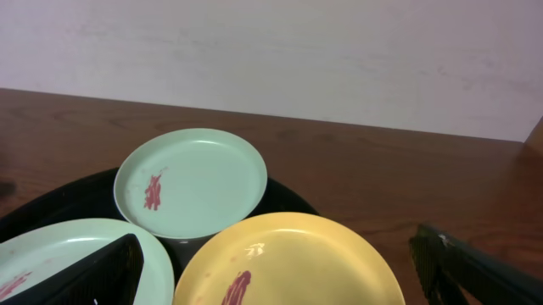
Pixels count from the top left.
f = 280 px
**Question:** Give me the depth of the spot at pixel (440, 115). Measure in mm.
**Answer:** 609

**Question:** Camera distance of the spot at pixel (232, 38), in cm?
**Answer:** 54.2

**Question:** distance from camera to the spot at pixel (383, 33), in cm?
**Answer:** 53.1

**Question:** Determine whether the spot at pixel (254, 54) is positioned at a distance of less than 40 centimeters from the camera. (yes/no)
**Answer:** no

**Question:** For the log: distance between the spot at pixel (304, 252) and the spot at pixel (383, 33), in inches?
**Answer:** 18.0

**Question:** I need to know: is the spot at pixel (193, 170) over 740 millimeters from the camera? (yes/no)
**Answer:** no

